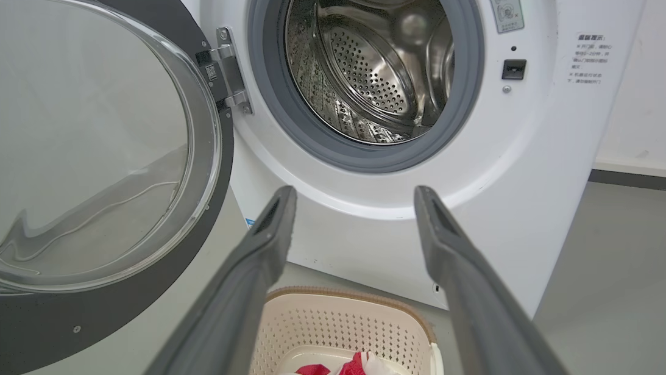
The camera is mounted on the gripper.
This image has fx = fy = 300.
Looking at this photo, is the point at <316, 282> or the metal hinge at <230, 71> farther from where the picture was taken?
the point at <316, 282>
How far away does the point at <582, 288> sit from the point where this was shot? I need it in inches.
around 23.9 in
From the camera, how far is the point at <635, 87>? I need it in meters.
around 0.694 m
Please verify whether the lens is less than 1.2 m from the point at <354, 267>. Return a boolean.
true
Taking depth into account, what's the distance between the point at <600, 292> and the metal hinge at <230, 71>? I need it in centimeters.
around 84.2 cm
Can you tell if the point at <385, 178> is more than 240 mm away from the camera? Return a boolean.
true
